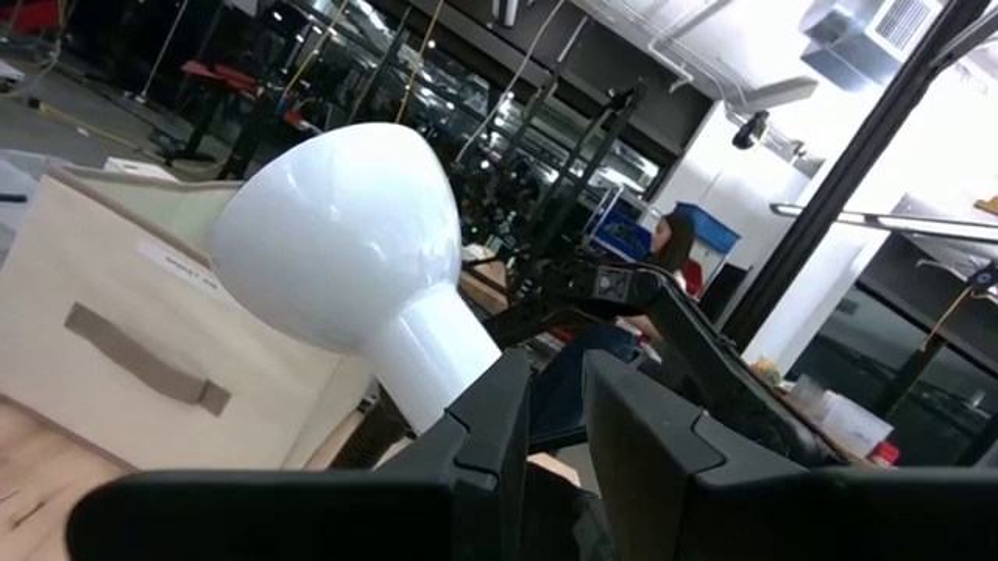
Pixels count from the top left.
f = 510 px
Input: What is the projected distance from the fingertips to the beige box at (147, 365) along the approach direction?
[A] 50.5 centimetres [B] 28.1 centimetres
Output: B
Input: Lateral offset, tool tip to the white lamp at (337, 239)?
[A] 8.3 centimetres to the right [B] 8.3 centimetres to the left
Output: B
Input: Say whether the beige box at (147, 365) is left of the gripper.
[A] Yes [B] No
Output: A
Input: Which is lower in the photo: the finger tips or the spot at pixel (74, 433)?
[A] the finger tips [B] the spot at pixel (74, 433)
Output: B
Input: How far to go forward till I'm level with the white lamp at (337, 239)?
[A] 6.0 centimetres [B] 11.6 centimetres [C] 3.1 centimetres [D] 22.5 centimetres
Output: B
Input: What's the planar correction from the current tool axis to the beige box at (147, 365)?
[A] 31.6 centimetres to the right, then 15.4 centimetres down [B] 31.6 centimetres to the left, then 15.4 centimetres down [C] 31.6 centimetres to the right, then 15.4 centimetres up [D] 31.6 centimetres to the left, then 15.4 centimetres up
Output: B
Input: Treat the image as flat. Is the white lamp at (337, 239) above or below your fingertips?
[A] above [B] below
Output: A
